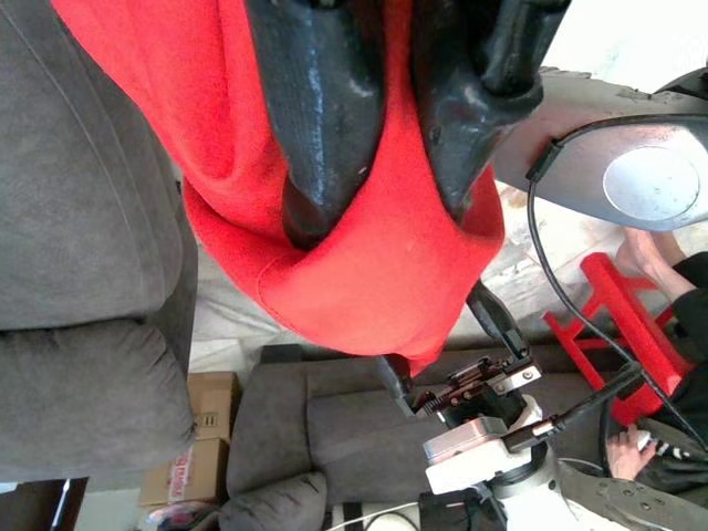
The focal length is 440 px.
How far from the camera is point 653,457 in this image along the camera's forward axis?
1123 millimetres

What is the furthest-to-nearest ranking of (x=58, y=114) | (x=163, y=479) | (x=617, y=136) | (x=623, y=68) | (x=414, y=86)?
(x=163, y=479)
(x=623, y=68)
(x=58, y=114)
(x=617, y=136)
(x=414, y=86)

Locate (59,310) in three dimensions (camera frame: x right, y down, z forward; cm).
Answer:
(-41.9, 6.4, 61.3)

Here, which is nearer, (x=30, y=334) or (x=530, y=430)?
(x=530, y=430)

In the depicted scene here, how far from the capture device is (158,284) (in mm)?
679

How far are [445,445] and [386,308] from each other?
19.8cm

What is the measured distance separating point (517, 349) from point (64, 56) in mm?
514

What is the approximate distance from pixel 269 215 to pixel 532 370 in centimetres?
22.6

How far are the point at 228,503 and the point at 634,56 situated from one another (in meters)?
1.41

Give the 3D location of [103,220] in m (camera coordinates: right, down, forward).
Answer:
(-0.322, -0.056, 0.553)

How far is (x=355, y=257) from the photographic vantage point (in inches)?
2.62

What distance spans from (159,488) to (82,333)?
889 millimetres

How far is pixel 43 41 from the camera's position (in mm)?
425

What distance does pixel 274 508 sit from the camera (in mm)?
1085

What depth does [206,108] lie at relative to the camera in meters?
0.08

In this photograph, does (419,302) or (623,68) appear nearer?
(419,302)

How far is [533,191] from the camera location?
12.29 inches

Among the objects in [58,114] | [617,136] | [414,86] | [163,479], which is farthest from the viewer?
[163,479]

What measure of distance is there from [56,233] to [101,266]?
0.07m

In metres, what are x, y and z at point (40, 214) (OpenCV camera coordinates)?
(-0.365, -0.059, 0.500)

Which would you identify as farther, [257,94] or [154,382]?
[154,382]

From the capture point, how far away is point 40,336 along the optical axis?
63.0 cm

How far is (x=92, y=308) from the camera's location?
628 millimetres
